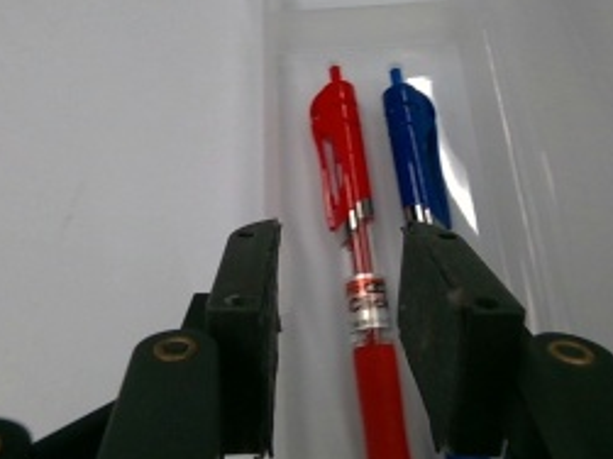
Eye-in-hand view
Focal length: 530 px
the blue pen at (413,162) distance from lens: 0.166 meters
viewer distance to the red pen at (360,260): 0.151 meters
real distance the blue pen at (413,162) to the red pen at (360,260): 0.037 meters
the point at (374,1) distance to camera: 0.201 meters
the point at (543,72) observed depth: 0.187 meters
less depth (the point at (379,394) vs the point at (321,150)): The point at (379,394)
